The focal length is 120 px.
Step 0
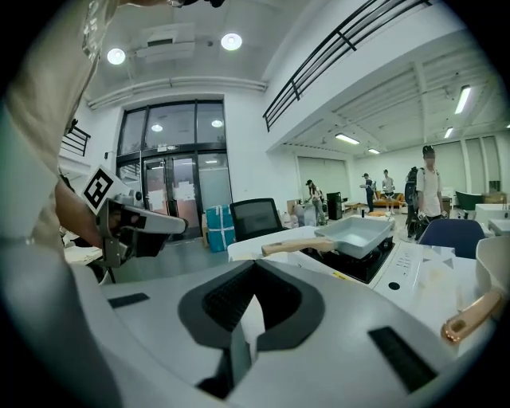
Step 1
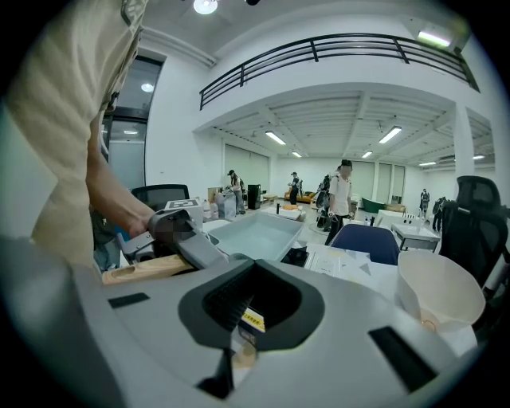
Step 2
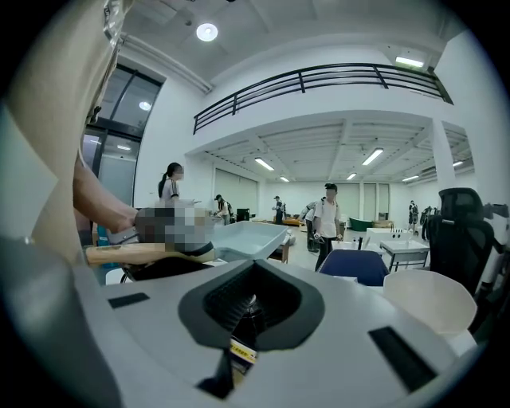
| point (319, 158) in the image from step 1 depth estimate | 4.97 metres. |
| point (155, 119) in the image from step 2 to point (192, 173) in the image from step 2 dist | 1.75 metres. |
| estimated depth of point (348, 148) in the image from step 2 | 2.54 metres. |
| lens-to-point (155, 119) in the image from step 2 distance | 2.09 metres. |
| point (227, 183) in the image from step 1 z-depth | 4.11 metres. |
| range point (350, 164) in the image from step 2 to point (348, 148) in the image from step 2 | 1.29 metres. |
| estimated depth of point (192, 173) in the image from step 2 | 3.20 metres. |
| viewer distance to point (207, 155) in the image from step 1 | 3.27 metres. |
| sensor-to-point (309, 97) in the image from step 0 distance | 1.64 metres. |
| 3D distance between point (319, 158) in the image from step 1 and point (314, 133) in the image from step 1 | 1.98 metres. |
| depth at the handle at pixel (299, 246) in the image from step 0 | 0.23 metres. |
